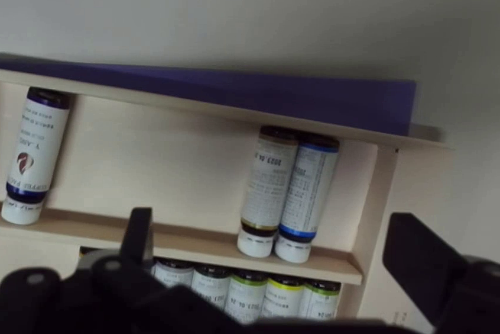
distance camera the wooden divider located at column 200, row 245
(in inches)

10.6in

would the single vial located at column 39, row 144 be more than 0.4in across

Yes

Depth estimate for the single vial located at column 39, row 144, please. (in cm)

24.2cm

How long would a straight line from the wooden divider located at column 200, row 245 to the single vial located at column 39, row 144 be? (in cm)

11.2cm

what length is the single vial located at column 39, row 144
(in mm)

80mm

